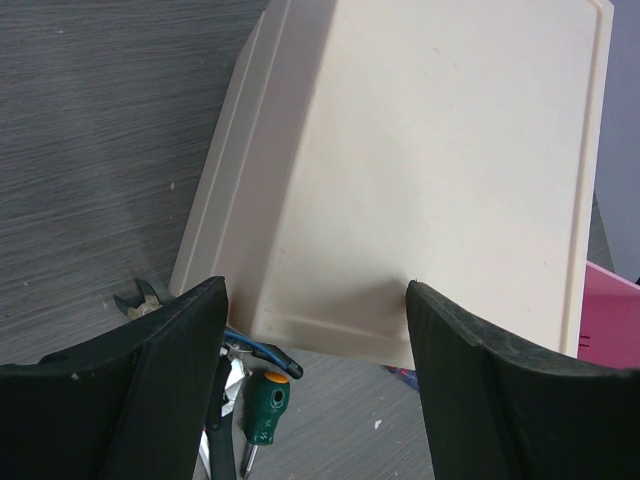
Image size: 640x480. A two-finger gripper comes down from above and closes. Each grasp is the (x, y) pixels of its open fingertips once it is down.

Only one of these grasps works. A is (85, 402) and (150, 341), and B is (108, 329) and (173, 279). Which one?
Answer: B

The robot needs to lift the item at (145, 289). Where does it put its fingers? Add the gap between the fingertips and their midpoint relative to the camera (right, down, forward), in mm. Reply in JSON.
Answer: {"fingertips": [[122, 277], [147, 319]], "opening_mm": 39, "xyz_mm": [-150, 46, 316]}

